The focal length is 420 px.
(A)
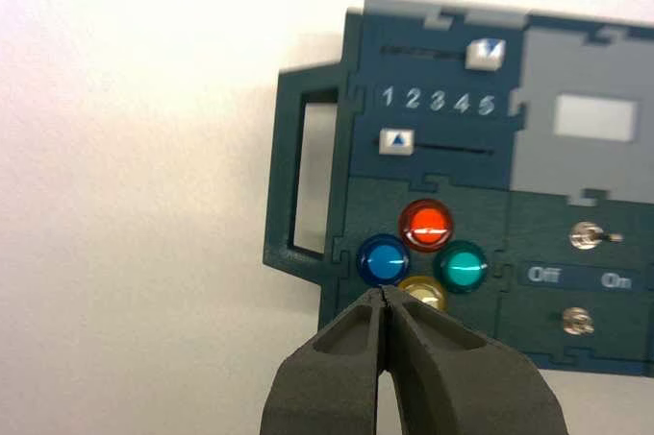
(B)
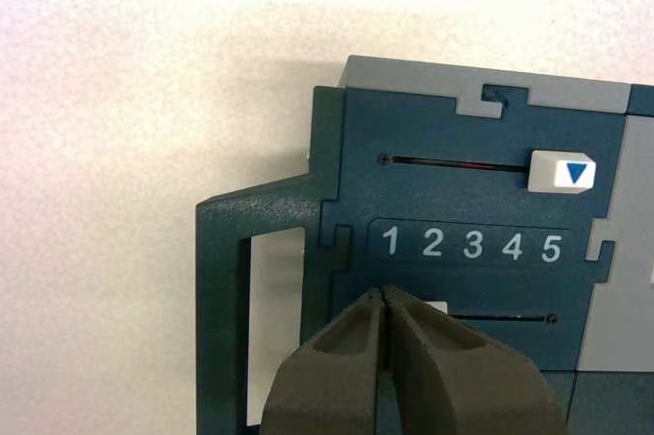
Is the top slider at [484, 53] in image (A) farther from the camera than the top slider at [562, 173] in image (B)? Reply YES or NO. YES.
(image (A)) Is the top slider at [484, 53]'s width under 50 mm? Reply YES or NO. YES.
